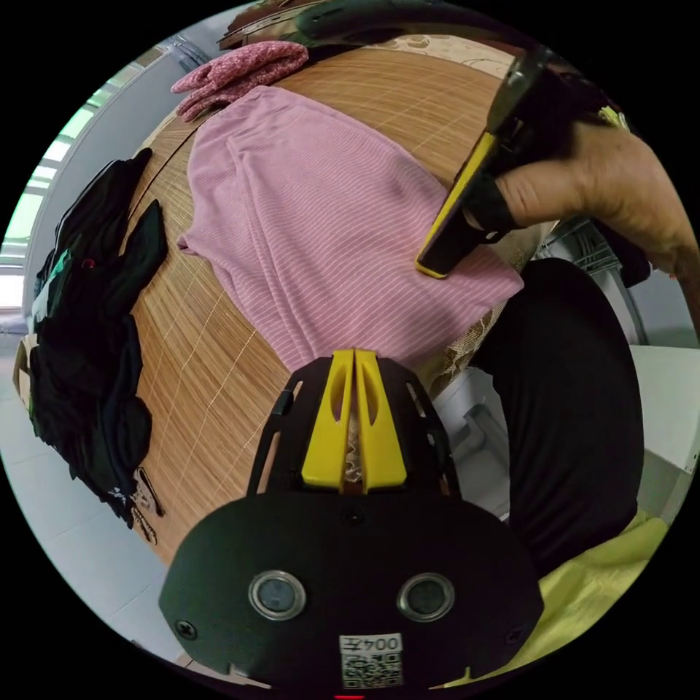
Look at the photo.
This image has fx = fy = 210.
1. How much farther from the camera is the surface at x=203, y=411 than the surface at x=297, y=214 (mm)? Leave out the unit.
79
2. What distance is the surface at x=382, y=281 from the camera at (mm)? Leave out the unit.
202
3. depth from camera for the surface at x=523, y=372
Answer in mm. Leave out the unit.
227
